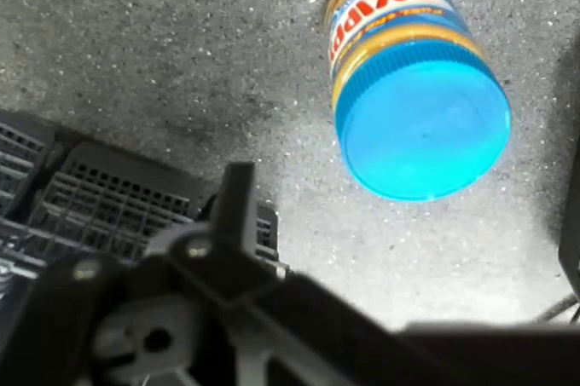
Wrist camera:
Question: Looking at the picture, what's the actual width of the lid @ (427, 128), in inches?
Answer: About 2.7in.

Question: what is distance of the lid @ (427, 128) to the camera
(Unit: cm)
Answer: About 25.4cm.

